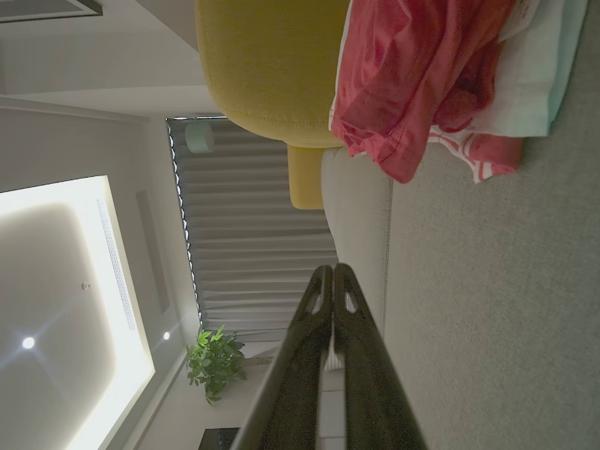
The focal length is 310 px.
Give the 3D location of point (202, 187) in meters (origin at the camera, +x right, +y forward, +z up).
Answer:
(-1.193, 3.975, 0.457)

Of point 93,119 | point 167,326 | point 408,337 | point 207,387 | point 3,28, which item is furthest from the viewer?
point 167,326

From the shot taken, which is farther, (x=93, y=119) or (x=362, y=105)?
(x=93, y=119)

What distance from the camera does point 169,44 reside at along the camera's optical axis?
1764mm

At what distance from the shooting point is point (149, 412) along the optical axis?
3.271 metres

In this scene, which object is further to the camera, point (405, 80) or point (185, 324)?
point (185, 324)

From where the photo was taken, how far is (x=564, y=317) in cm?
12.5

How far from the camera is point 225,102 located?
553 mm

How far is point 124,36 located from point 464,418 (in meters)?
2.198

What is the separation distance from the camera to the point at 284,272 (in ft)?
13.795

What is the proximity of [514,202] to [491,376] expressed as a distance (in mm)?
109

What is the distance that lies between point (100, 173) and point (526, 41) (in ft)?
11.124

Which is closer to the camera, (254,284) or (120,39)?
(120,39)

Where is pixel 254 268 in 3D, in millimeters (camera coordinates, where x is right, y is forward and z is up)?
(-606, 4210, -592)

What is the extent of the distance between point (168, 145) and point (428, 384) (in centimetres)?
390.8

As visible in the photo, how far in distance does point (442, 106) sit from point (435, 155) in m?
0.096

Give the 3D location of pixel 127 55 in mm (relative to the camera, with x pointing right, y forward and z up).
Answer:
(-922, 1789, 905)

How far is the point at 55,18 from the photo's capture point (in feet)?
4.841

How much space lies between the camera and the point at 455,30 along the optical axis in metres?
0.133

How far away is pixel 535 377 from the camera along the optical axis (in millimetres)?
140

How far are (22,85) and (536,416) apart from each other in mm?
2507

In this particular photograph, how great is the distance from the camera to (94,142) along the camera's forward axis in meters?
2.879

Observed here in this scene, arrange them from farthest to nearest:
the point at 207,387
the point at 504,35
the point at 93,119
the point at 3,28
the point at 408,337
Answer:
1. the point at 207,387
2. the point at 93,119
3. the point at 3,28
4. the point at 408,337
5. the point at 504,35
